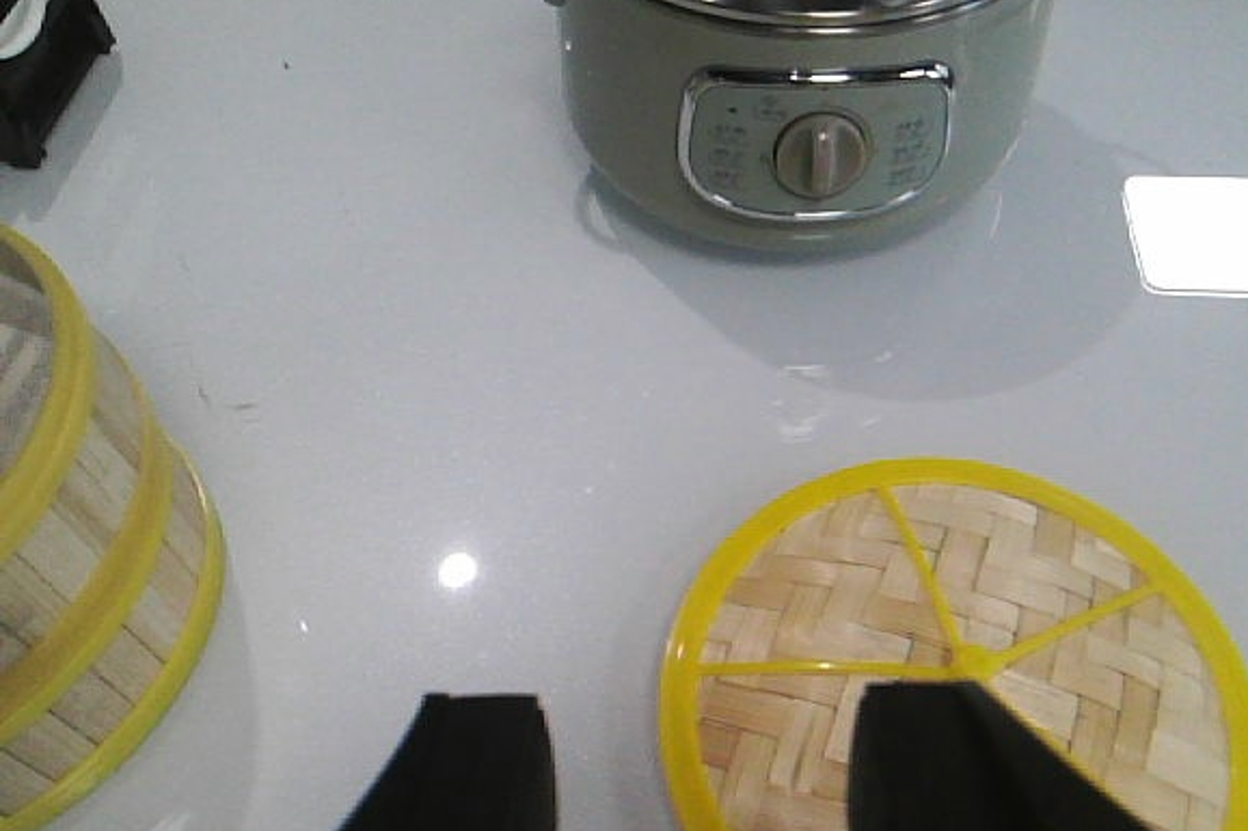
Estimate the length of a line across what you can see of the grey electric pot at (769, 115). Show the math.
Actual size ~ 22.1 cm
Edge pixels: (573, 117), (1022, 117)
Size in the image = 1022 - 573 = 449 px
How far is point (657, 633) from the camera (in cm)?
43.7
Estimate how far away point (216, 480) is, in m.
0.480
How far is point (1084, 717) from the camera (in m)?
0.378
